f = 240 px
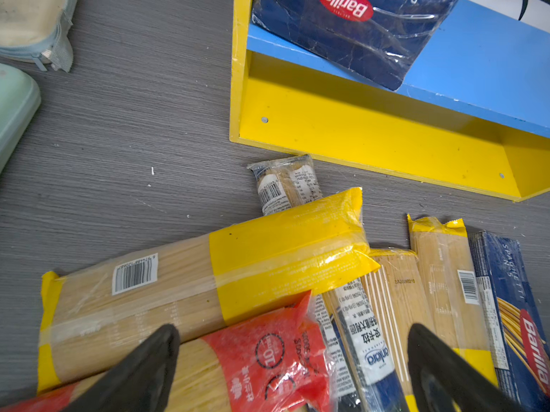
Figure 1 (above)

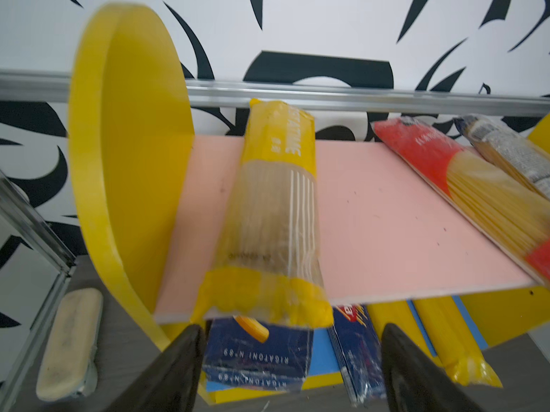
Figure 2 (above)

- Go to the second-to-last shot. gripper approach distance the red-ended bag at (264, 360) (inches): 1.6
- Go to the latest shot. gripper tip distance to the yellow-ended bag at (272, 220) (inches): 3.5
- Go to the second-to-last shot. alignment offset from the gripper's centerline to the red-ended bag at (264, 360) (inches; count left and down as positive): [+0.6, +3.0]
